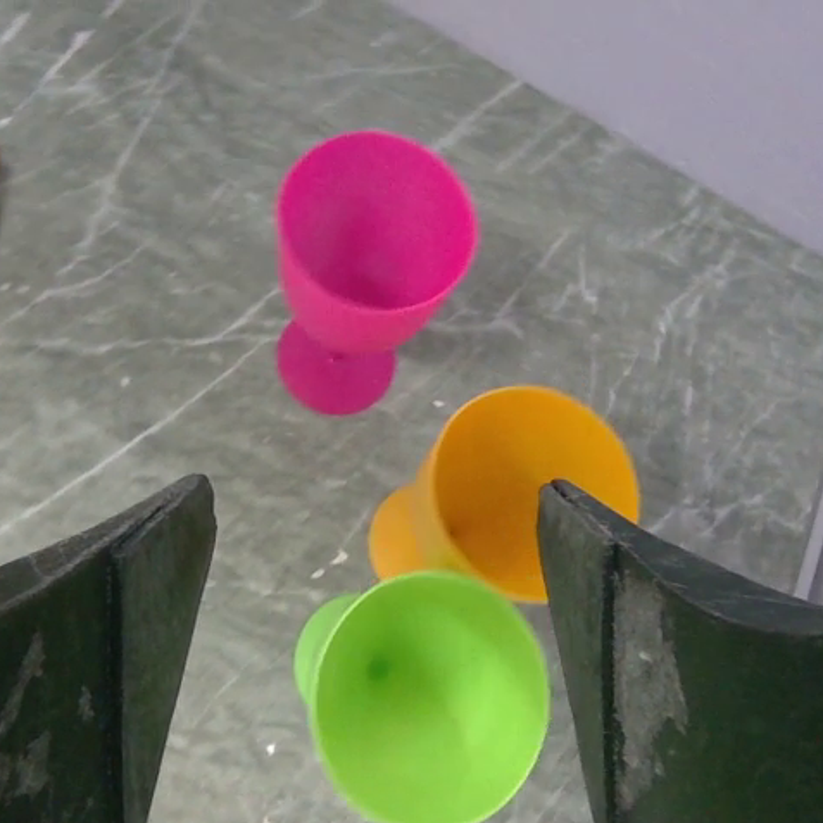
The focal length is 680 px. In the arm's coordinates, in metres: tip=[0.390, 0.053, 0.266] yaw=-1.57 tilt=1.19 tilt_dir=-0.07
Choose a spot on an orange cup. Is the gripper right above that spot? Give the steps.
Orange cup: pixel (463, 518)
Going straight down, the gripper lands at: (315, 569)
Offset right in the image ≈ 0.070 m
Offset up in the image ≈ 0.022 m
Image right, in the arm's axes = (cos(yaw), sin(yaw)) = (cos(-1.57), sin(-1.57)) = (0.001, -1.000)
Image up, in the arm's axes = (-sin(yaw), cos(yaw)) = (1.000, 0.001)
Move = offset right * image right + offset up * image up = 0.070 * (0.001, -1.000) + 0.022 * (1.000, 0.001) = (0.022, -0.070) m
Target = tip + move = (0.390, 0.053) + (0.022, -0.070) = (0.412, -0.017) m
Length of the move = sqrt(0.022^2 + (-0.070)^2) = 0.073 m
Lined up (within 0.02 m)? 0.073 >= 0.02, so no
